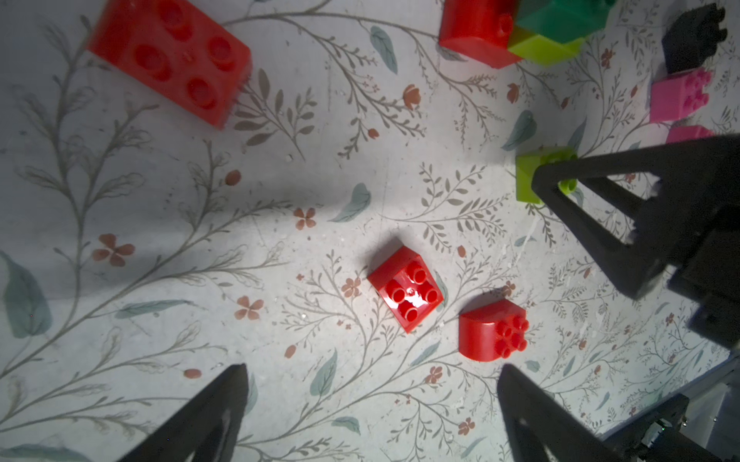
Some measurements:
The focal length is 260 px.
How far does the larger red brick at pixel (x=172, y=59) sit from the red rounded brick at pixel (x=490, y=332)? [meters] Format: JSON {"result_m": 0.224}
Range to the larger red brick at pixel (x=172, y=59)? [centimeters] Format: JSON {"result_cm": 9.2}
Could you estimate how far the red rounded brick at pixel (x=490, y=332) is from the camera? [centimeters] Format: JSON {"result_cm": 18.9}
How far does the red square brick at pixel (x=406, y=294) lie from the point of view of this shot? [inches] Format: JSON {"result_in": 5.8}
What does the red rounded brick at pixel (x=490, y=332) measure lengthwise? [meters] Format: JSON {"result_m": 0.054}
